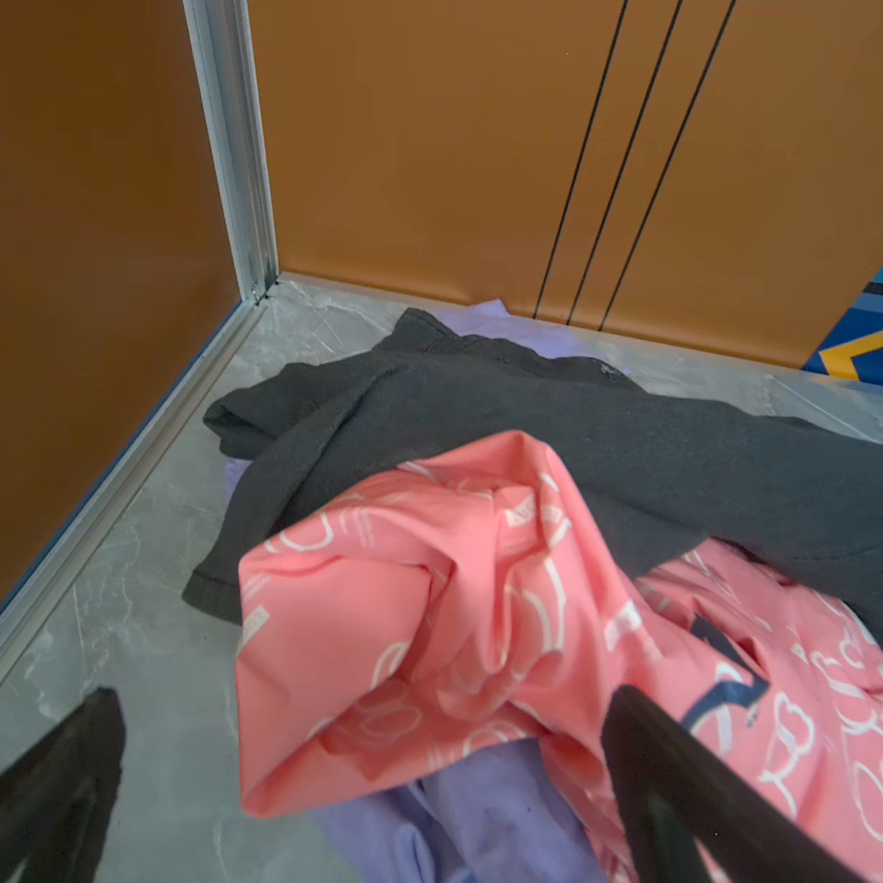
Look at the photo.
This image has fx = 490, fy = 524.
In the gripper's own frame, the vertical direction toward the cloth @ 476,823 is down.
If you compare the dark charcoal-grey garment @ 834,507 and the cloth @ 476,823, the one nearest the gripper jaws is the cloth.
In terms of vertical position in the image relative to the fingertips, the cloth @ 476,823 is further down.
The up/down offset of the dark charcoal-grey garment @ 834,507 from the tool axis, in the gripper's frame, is 2.5 inches down.
